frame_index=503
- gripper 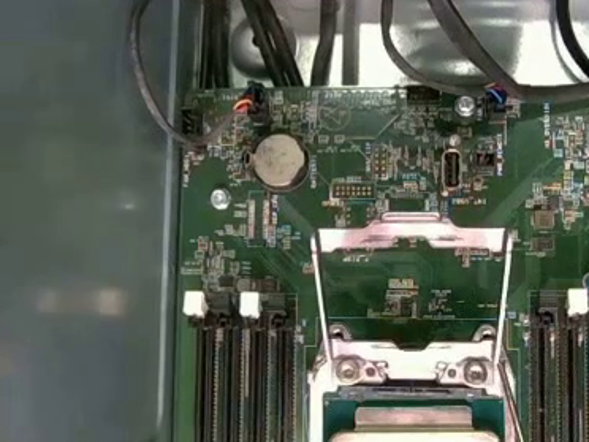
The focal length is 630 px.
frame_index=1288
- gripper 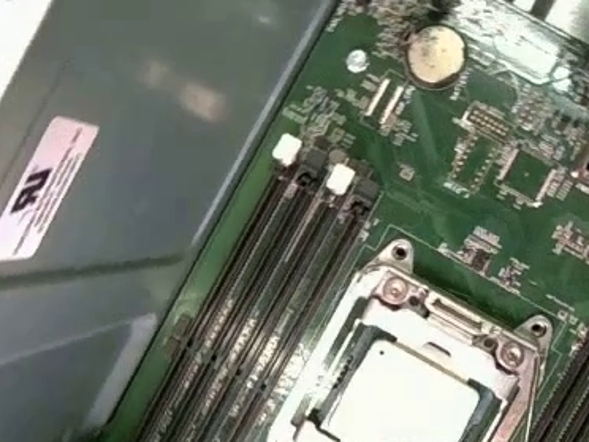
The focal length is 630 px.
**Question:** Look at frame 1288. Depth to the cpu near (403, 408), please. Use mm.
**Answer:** The z-distance from the camera to the cpu near (403, 408) is 212 millimeters.

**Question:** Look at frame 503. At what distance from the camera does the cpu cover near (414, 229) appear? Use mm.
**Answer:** Seen from the camera, the cpu cover near (414, 229) lies at a depth of 231 millimeters.

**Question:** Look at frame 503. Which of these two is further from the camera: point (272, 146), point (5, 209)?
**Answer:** Comparing how far point (272, 146) and point (5, 209) are from the camera, the farther is point (272, 146).

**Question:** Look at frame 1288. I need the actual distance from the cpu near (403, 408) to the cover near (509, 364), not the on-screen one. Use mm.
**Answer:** A straight line from the cpu near (403, 408) to the cover near (509, 364) would be 39 millimeters long.

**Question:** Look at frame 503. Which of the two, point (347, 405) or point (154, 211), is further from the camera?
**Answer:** Comparing point (154, 211) and point (347, 405), the more distant object is point (154, 211).

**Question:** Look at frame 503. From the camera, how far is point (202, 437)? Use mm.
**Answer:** In camera coordinates, point (202, 437) has a depth of 239 millimeters.

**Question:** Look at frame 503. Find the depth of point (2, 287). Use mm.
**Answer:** The distance between the lens and point (2, 287) is 153 millimeters.

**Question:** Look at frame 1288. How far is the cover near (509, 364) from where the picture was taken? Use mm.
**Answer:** The cover near (509, 364) sits 206 millimeters from the camera.

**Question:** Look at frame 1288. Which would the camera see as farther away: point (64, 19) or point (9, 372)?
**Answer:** Of point (64, 19) and point (9, 372), the more distant from the viewpoint is point (9, 372).

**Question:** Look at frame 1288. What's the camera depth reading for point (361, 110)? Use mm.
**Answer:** Seen from the camera, point (361, 110) lies at a depth of 224 millimeters.

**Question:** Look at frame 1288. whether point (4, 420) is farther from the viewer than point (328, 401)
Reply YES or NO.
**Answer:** NO

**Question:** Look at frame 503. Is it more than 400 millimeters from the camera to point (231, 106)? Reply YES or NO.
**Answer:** NO

